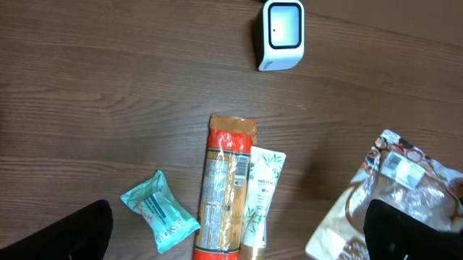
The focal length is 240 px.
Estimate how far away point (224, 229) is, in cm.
43.2
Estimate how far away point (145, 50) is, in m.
0.466
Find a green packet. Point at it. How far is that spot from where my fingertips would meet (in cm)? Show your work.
Where the fingertips would meet: pixel (230, 213), depth ≈ 9.5 cm
Green packet: pixel (150, 201), depth ≈ 40.3 cm
Forward = object depth − fingertip depth = 40.3 − 9.5 = 30.8 cm
Right of the fingertips ≈ -14.2 cm
Down from the fingertips ≈ 8.8 cm
Straight-line distance = √(forward² + right² + down²) = √(30.8² + (-14.2)² + 8.8²) = 35.0 cm
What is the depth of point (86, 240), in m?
0.082
